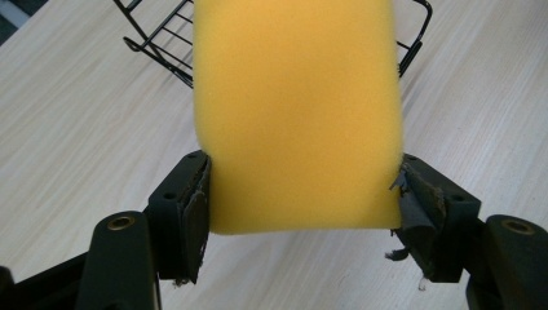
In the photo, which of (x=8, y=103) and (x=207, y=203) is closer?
(x=207, y=203)

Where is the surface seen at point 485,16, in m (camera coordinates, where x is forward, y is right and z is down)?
(0.256, 0.194, -0.128)

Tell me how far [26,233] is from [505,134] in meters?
0.407

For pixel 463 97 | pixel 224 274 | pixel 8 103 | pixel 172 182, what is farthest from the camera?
pixel 8 103

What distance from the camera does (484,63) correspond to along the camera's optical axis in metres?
0.242

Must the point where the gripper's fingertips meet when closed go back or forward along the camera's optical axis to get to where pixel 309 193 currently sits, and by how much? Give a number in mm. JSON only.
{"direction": "back", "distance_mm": 21}

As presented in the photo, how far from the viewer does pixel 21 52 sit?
0.300 m

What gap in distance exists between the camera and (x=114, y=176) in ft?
0.810

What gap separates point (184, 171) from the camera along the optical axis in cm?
8.3

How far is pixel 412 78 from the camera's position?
0.244 m

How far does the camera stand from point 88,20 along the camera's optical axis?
11.96 inches

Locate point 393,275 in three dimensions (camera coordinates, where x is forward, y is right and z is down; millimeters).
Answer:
(202, 86, 87)

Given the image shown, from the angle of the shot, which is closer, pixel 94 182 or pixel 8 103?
pixel 94 182

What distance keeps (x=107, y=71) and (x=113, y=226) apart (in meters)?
0.271

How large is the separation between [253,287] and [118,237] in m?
0.169

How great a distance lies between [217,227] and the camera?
9.4cm

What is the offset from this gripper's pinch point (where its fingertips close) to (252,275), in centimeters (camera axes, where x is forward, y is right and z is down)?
(9.8, -2.6, 8.4)

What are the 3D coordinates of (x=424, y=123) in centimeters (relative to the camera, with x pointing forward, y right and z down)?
(23.2, 12.5, -2.7)

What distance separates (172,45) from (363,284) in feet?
0.905

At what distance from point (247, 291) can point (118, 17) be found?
30.6 centimetres

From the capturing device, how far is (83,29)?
30.1cm

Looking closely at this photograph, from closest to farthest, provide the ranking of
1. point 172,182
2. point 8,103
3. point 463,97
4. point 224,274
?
point 172,182, point 224,274, point 463,97, point 8,103

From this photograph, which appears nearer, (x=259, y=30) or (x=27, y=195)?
(x=259, y=30)

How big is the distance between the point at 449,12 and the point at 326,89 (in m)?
0.250

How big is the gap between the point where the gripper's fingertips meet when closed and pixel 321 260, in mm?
122

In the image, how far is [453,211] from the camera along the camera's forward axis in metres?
0.068

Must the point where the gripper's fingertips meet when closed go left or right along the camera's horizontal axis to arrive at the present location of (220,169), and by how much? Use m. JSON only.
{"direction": "left", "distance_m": 0.028}
